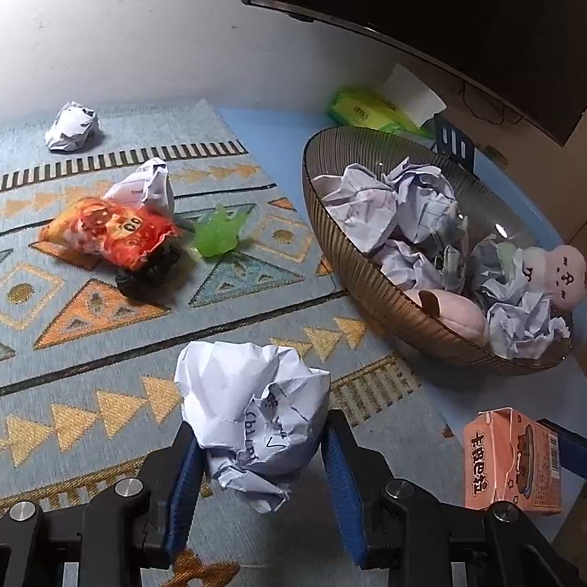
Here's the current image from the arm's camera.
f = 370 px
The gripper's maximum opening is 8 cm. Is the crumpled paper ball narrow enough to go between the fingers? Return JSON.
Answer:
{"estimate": true}
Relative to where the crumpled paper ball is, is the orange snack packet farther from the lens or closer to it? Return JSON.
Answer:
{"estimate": "farther"}
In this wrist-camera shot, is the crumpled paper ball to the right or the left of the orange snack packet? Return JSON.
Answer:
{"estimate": "right"}
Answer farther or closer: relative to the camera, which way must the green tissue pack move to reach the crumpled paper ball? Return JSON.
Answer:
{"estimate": "closer"}
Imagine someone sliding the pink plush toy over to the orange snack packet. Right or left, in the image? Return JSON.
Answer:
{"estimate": "left"}
